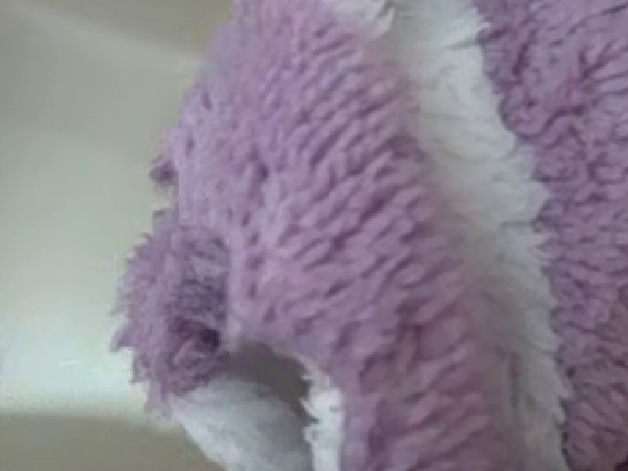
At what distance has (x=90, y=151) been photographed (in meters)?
0.70

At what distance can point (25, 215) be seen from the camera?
0.69 meters

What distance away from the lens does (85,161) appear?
0.70 metres

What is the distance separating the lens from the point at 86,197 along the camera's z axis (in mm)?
696

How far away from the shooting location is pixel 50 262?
68.9 centimetres
